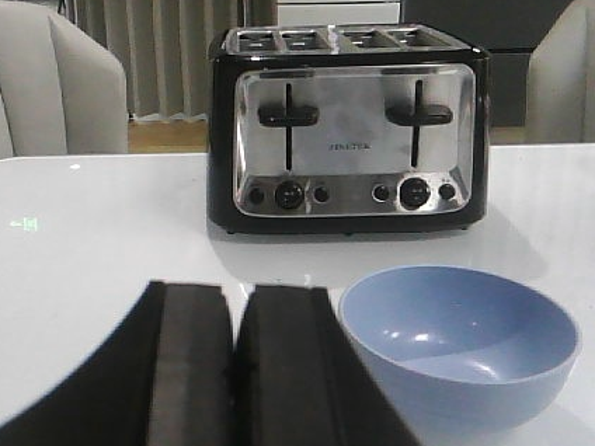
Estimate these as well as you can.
farther from camera: the spot at pixel (204, 216) or the spot at pixel (11, 112)?
=> The spot at pixel (11, 112).
How far from the camera would you say the toaster seen at (348, 125) is? Measure in cm. Round it.
=> About 63 cm.
What depth would a depth sensor at the camera report for the spot at pixel (70, 152)? Measure in cm. Round it.
=> About 163 cm.
Distance of the spot at pixel (382, 82) from camera < 91 cm? Yes or no?
=> Yes.
Are the camera and the spot at pixel (343, 180) separated by more than 30 cm? Yes or no?
=> Yes.
